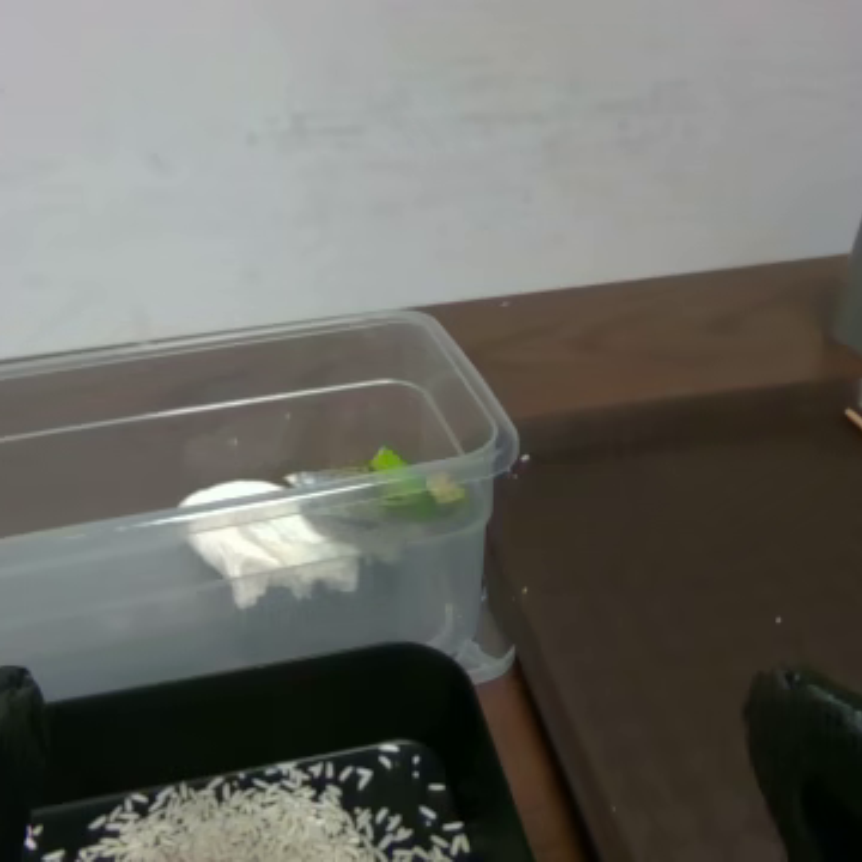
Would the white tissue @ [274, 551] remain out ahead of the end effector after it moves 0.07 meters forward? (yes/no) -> yes
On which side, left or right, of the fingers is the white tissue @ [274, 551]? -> Easy: left.
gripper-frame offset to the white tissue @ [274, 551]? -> Go 0.039 meters to the left, 0.077 meters down and 0.144 meters forward.
